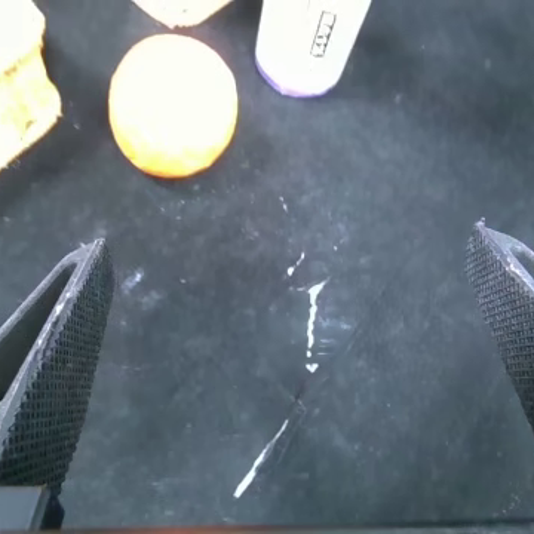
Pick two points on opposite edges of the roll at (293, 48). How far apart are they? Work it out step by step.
Real size ≈ 6.5 cm
Opposite edges: (255, 48), (352, 48)
Size in the image = 352 - 255 = 97 px
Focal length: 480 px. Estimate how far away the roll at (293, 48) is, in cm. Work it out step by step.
Distance = focal length * real size / size in the image = 480 * 6.5 / 97 = 32.2 cm
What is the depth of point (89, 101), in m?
0.310
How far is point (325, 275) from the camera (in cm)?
29.4
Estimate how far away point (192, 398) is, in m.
0.253
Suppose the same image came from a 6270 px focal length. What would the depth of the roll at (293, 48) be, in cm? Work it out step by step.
Distance = focal length * real size / size in the image = 6270 * 6.5 / 97 = 420.2 cm
